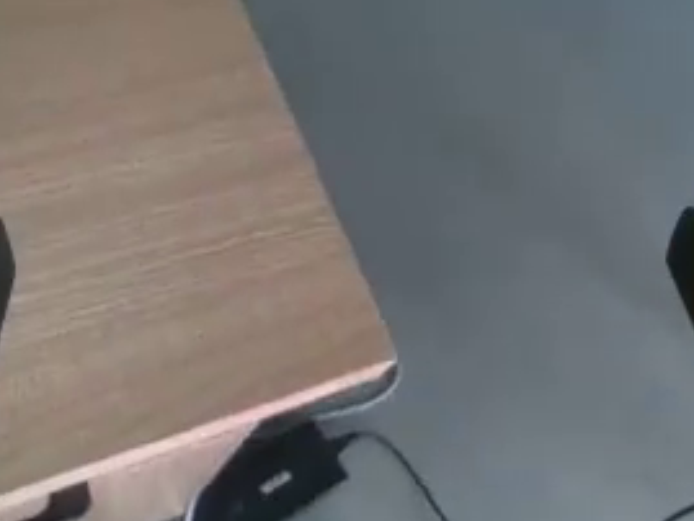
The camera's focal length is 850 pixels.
What is the depth value of the spot at pixel [241, 473]? Roughly is fine.

1059 mm

Estimate depth: the spot at pixel [483, 297]. Roughly is fine.

1352 mm

The spot at pixel [452, 408] — depth? Roughly is fine.

1259 mm

Which sits closer to the camera, the spot at pixel [525, 63] or the spot at pixel [352, 367], in this frame?

the spot at pixel [352, 367]

